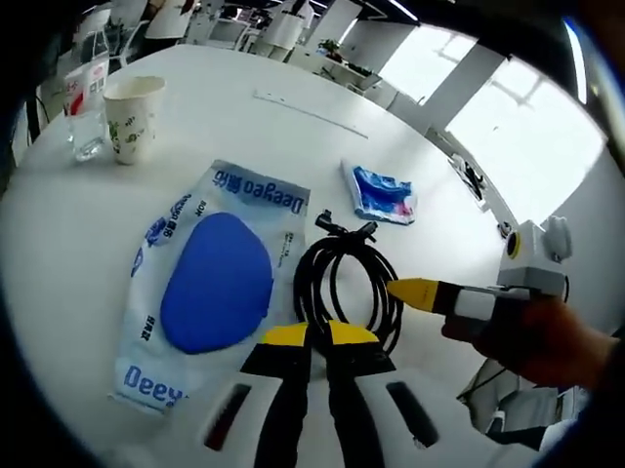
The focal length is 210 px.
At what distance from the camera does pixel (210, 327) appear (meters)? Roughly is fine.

0.11 meters

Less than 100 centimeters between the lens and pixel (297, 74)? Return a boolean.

true

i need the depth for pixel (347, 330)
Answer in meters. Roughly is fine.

0.09 meters

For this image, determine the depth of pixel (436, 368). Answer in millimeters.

179 millimeters

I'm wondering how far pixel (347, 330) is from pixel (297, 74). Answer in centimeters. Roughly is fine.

83 centimeters

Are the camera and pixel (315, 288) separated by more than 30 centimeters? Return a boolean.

false

